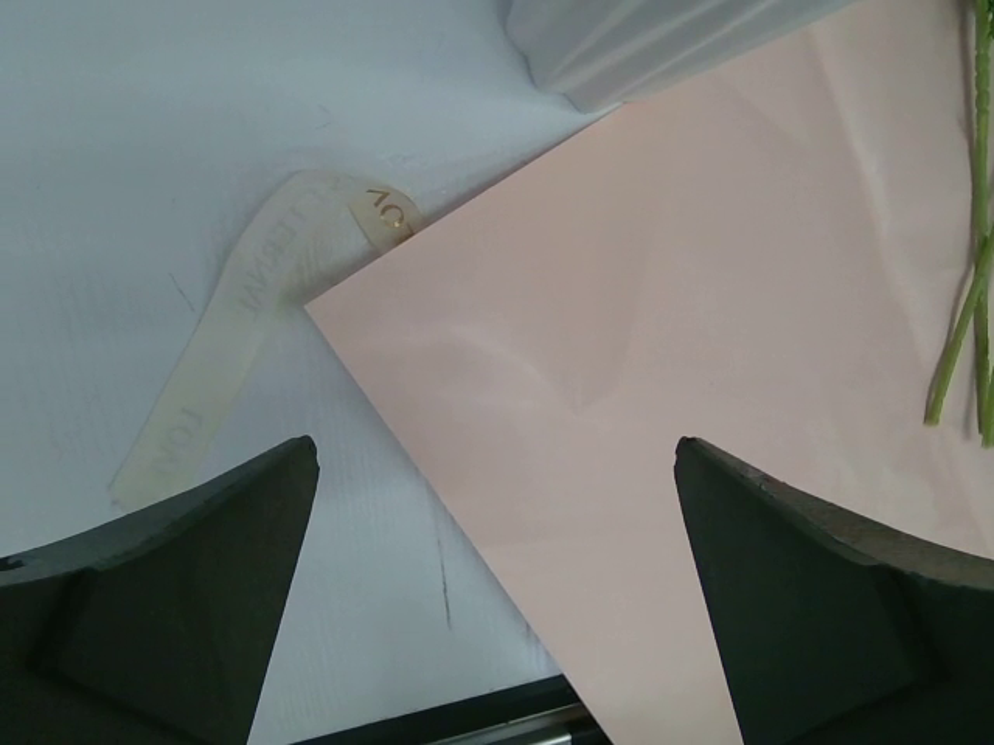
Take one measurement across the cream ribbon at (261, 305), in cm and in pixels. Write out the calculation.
Real size ≈ 15.2 cm
Endpoints: (124, 461), (370, 183)
Size in the image = √((370 - 124)² + (461 - 183)²) = 371 px
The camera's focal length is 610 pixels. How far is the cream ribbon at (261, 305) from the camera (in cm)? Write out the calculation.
Distance from the camera = focal length · real size / size in the image = 610 · 15.2 / 371 = 25.0 cm
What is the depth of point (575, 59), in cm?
22.2
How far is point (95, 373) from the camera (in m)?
0.238
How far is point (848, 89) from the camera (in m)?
0.294
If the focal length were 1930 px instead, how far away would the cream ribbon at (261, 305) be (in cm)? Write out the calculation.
Distance from the camera = focal length · real size / size in the image = 1930 · 15.2 / 371 = 79.1 cm
